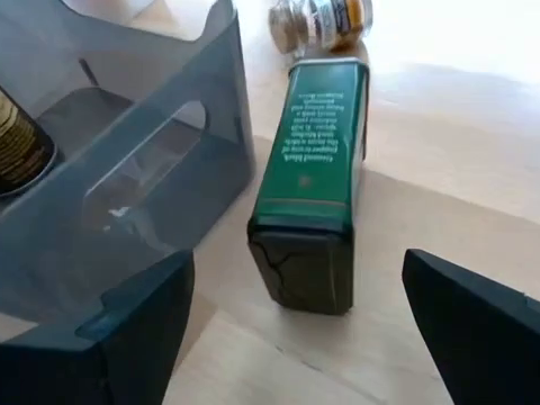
Input: Camera distance of the green tin? Answer in centimetres. Answer in JSON.
Output: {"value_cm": 10.6}
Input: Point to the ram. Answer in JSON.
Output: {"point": null}
